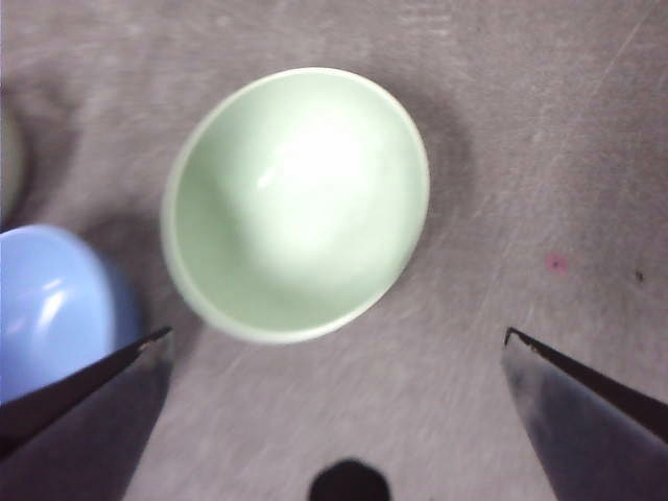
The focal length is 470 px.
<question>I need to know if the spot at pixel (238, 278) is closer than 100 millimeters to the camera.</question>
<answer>no</answer>
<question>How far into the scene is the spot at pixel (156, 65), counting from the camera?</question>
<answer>The camera is 345 millimeters from the spot at pixel (156, 65).</answer>
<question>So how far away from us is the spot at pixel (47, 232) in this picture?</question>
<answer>It's roughly 272 millimeters from the lens.</answer>
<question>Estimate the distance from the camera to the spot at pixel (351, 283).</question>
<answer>That's 257 millimeters.</answer>
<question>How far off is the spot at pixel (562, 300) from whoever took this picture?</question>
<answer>Its depth is about 237 millimeters.</answer>
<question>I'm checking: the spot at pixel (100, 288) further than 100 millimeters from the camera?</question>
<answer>yes</answer>
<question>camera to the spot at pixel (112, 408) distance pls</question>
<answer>The depth is 80 millimeters.</answer>
